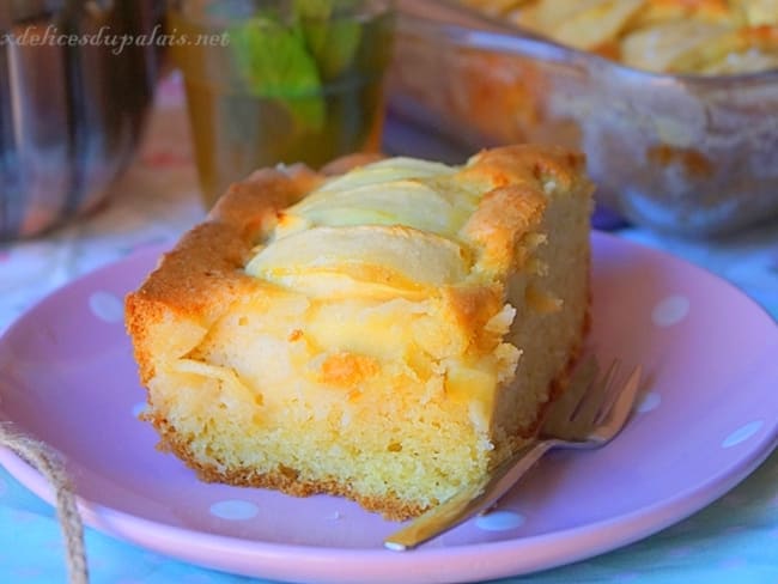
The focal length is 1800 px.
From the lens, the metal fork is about 38.9cm away.
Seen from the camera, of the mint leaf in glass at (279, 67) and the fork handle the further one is the mint leaf in glass.
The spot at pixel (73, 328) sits 43.5cm from the camera.
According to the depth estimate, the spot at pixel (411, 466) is 36.6cm from the camera.
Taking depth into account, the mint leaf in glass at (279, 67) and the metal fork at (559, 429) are 15.7cm apart.
